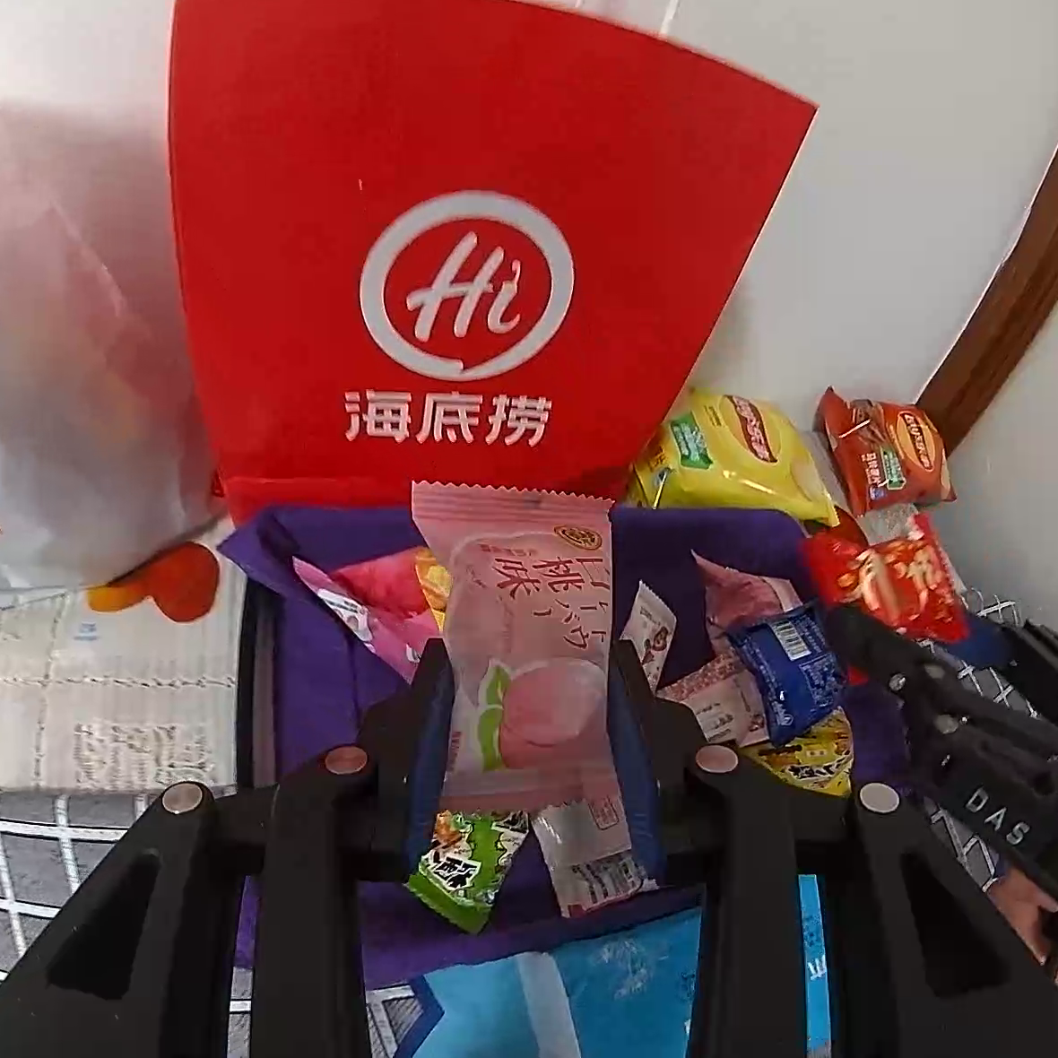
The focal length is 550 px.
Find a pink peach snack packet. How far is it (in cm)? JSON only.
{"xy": [525, 558], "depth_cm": 10.7}
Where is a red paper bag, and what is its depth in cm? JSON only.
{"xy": [465, 229], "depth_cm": 17.8}
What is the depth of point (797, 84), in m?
0.233
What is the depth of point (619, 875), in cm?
18.6
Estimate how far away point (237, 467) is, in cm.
23.9
